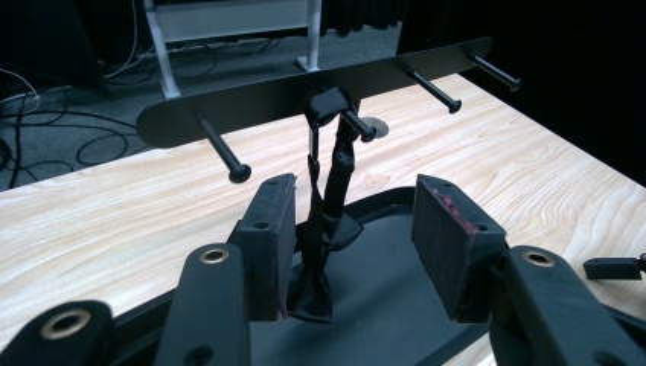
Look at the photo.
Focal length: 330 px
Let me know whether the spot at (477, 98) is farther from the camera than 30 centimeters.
yes

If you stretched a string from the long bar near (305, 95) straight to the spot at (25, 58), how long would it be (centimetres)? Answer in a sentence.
The segment joining the long bar near (305, 95) and the spot at (25, 58) has a length of 172.3 centimeters.

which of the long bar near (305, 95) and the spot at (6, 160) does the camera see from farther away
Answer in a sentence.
In terms of distance to the camera, between the long bar near (305, 95) and the spot at (6, 160) the larger belongs to the spot at (6, 160).

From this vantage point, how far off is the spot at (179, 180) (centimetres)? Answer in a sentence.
The spot at (179, 180) has a depth from the camera of 37.0 centimeters.

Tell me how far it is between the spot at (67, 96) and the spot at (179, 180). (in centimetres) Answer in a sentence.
The spot at (67, 96) and the spot at (179, 180) sit about 153.4 centimeters from each other.

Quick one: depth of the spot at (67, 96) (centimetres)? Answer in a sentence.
Along the camera's viewing axis, the spot at (67, 96) is 147.7 centimeters out.

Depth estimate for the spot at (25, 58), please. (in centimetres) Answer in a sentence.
The distance between the camera and the spot at (25, 58) comes out to 132.7 centimeters.

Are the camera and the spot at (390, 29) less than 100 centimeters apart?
no

